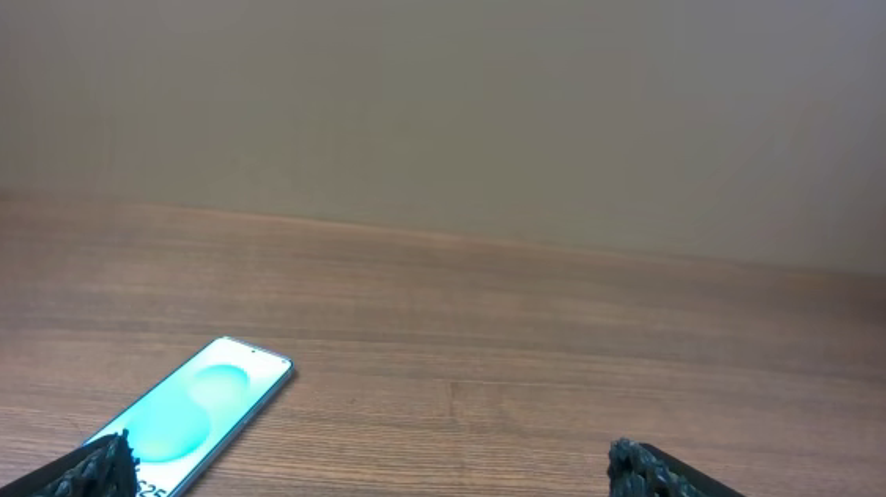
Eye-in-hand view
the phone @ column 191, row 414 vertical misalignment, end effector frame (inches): down: 5.6
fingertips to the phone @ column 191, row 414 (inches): 10.2
